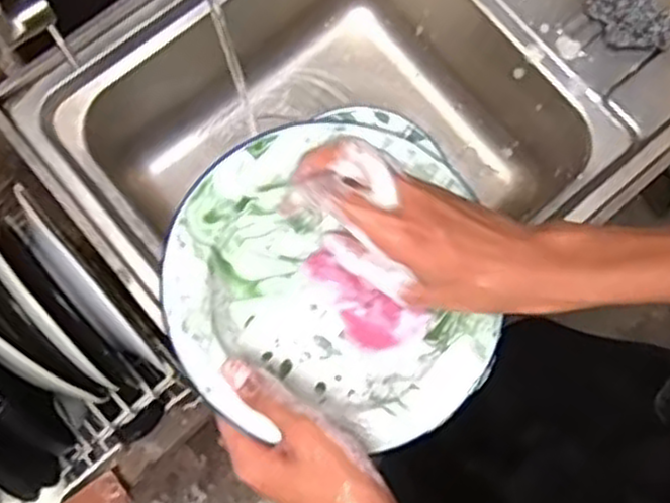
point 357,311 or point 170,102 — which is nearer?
point 357,311

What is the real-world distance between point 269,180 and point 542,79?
409mm

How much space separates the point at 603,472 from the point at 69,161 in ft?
1.774

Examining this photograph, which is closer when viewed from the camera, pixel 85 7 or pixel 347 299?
pixel 347 299

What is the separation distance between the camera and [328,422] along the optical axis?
46.3cm

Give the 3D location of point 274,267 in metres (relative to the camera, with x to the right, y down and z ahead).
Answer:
(-0.041, 0.011, 0.523)

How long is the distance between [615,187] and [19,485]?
1.936 ft

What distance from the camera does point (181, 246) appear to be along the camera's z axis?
49.6cm

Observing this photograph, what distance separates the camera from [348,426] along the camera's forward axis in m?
0.478

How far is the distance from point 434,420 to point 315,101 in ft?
1.845

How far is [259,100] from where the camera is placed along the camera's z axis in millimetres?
957

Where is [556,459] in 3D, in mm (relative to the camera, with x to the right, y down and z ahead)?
(156, 147, 555)

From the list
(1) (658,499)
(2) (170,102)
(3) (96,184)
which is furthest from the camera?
(2) (170,102)

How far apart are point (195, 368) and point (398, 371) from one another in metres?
0.132

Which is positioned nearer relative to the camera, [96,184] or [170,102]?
[96,184]

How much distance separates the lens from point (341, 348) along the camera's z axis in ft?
1.689

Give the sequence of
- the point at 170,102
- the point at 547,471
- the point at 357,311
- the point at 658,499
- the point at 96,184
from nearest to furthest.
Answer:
the point at 658,499 → the point at 357,311 → the point at 547,471 → the point at 96,184 → the point at 170,102

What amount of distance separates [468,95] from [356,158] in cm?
53.2

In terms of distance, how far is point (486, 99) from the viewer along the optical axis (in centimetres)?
93.6

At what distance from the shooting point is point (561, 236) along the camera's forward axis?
0.450 meters

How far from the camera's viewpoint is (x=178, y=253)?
19.48 inches

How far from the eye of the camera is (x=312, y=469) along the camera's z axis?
440 mm

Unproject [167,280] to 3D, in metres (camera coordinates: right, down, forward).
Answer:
(-0.105, 0.018, 0.489)
